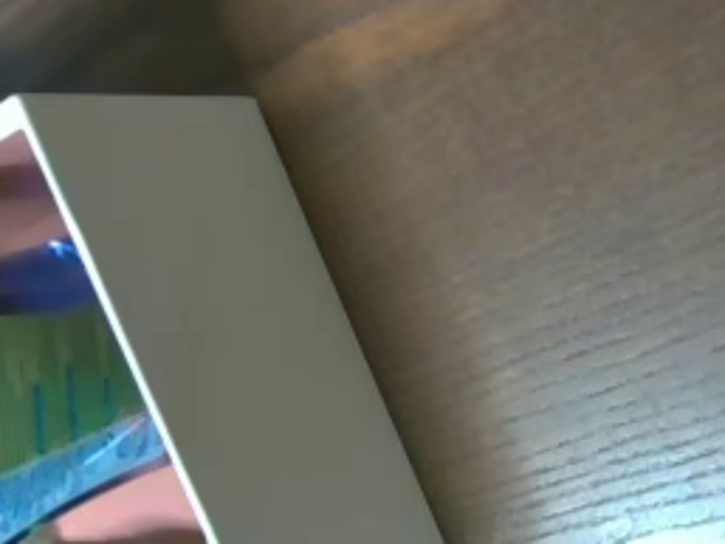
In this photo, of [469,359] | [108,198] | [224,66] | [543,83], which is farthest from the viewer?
[224,66]

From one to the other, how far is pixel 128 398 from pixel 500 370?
0.106 m

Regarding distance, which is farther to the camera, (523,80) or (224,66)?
(224,66)

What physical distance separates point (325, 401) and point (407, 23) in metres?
0.107

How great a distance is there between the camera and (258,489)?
21.4cm

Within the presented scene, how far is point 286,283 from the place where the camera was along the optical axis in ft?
0.842

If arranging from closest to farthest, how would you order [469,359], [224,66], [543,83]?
[543,83] → [469,359] → [224,66]

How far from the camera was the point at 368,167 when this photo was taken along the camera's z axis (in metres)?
0.269

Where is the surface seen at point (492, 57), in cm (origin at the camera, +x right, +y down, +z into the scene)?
(3.5, -5.8, 24.7)

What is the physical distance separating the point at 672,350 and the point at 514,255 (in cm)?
5.0

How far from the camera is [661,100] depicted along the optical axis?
0.229m

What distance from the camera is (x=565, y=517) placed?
25.8 cm

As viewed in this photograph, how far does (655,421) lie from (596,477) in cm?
2.4

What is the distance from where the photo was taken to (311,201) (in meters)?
0.279

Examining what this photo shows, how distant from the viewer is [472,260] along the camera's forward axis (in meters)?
0.259

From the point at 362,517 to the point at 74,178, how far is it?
0.114 m

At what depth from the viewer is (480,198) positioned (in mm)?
255

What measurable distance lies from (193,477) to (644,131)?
140 mm

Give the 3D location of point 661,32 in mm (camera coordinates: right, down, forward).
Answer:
(75, -60, 227)

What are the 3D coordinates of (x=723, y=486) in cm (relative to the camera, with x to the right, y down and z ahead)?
(9.7, 5.8, 23.6)

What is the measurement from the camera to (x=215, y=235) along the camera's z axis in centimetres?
23.9

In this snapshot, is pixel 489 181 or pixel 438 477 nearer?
pixel 489 181

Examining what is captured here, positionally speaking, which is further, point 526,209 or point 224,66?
point 224,66
